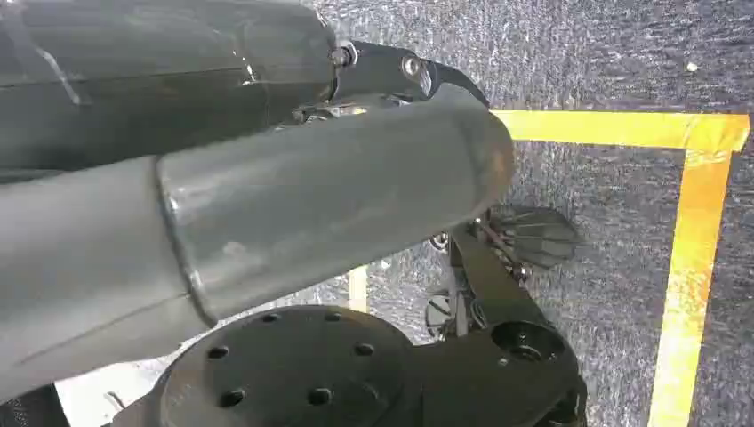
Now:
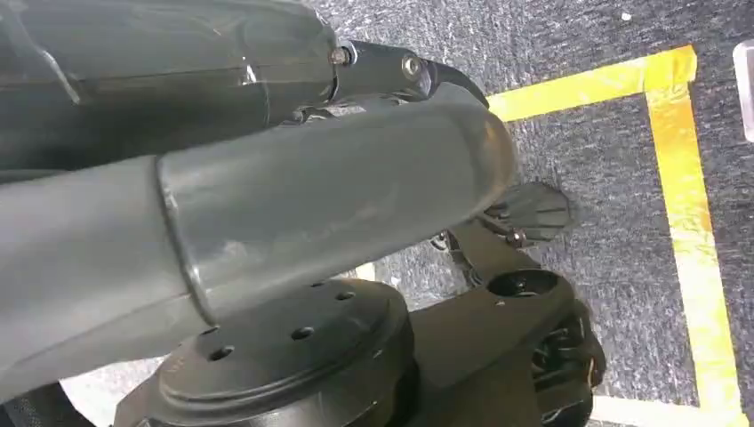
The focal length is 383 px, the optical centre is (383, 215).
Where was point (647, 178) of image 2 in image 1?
[661, 234]
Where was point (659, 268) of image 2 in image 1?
[644, 320]
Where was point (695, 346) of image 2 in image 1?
[656, 399]
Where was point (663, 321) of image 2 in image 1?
[633, 369]
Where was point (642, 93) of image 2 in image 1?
[682, 150]
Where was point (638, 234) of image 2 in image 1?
[635, 284]
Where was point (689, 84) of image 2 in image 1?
[733, 153]
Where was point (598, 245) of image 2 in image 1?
[593, 285]
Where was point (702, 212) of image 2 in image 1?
[704, 280]
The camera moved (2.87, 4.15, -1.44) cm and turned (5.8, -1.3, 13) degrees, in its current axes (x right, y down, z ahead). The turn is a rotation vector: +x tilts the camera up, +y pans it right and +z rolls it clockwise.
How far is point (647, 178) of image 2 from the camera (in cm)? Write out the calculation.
In image 1: (661, 234)
Lens distortion: small
Corrected for the turn = (661, 234) rotated by (-5.8, 1.3, -13) degrees = (676, 208)
Parallax in y = 208 − 178 = 30 px
Pixels from centre = 208 − 215 = -7 px
Depth = (focal length × move down − pixels from centre × move ahead) / parallax = (383 × 4.15 − (-7) × (-1.44)) / 30 = (1589.45 − 10.08) / 30 = 1579.37 / 30 = 52.6 cm
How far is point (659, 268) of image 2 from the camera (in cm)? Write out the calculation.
In image 1: (644, 320)
Lens distortion: small
Corrected for the turn = (644, 320) rotated by (-5.8, 1.3, -13) degrees = (686, 299)
Parallax in y = 299 − 268 = 31 px
Pixels from centre = 299 − 215 = 84 px
Depth = (focal length × move down − pixels from centre × move ahead) / parallax = (383 × 4.15 − 84 × (-1.44)) / 31 = (1589.45 − (-120.96)) / 31 = 1710.41 / 31 = 55.2 cm
